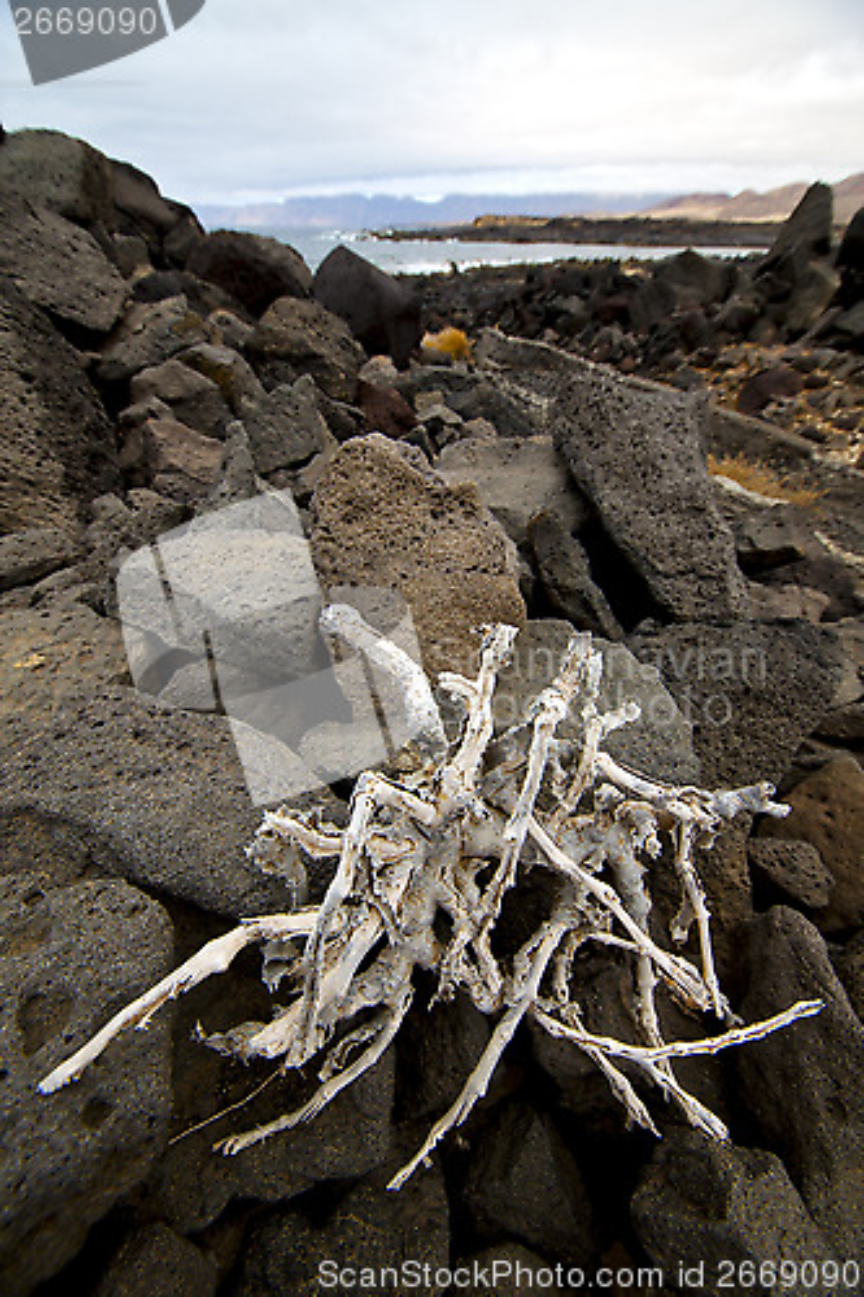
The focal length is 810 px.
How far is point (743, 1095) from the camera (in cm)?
86.3
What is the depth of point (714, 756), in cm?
115.2
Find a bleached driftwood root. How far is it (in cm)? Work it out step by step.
Position in the image: (468, 885)
Edges: (40, 1088), (779, 808)
Size in the image = sqrt((779 - 40)^2 + (1088 - 808)^2) = 790 px
Real size ≈ 76.5 cm
Depth = focal length * real size / size in the image = 810 * 76.5 / 790 = 78.4 cm
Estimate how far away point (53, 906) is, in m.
0.769
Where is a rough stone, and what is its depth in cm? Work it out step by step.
Position in the image: (639, 475)
Edges: (538, 343), (738, 616)
Size in the image = sqrt((738 - 538)^2 + (616 - 343)^2) = 338 px
Real size ≈ 63.7 cm
Depth = focal length * real size / size in the image = 810 * 63.7 / 338 = 152.7 cm
